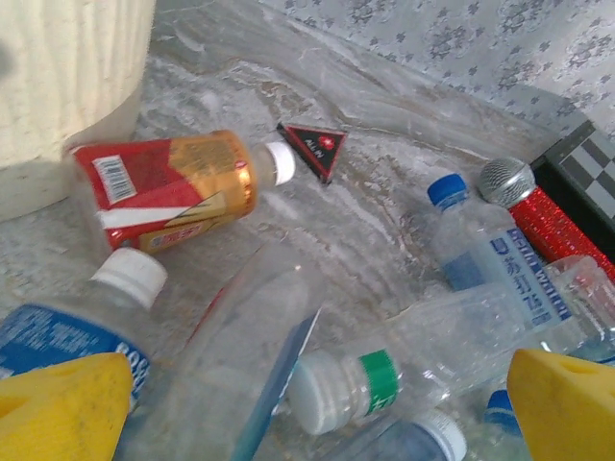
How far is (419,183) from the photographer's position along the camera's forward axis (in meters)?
0.37

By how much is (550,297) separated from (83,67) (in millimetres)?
319

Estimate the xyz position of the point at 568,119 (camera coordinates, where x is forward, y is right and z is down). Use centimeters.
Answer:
(57.1, 39.3, -17.1)

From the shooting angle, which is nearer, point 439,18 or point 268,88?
point 268,88

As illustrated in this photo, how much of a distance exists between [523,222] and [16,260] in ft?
1.35

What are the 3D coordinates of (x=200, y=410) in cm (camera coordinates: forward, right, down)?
(15.6, -4.7, 7.5)

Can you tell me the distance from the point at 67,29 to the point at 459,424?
31.0cm

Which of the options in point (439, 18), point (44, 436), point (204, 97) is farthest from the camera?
point (439, 18)

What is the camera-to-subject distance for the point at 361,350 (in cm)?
21.0

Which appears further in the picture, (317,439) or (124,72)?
(317,439)

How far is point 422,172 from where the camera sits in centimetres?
38.1

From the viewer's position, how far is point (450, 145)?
0.42m

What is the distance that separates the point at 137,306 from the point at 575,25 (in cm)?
56.7

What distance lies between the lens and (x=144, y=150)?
19.9 cm

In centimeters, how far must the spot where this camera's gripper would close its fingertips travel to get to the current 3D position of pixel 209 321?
10.0

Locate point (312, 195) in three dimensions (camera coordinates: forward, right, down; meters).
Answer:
(0.308, 0.000, -0.029)

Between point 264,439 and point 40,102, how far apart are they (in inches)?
7.75

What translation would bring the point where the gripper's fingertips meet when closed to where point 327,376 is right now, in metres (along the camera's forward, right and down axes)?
(0.098, 0.006, 0.039)

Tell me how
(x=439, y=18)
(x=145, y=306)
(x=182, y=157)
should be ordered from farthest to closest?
1. (x=439, y=18)
2. (x=182, y=157)
3. (x=145, y=306)

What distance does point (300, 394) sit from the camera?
19.1 cm

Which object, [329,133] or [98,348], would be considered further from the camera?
[329,133]

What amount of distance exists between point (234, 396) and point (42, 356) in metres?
0.07

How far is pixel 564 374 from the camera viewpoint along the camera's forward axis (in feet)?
0.24

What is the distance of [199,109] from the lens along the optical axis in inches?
12.02

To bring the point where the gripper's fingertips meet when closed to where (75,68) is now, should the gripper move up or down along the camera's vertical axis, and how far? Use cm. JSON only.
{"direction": "up", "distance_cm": 10.3}

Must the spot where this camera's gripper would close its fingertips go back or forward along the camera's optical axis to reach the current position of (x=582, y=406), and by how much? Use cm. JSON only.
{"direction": "back", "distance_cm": 2.4}

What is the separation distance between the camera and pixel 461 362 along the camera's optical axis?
21.7cm
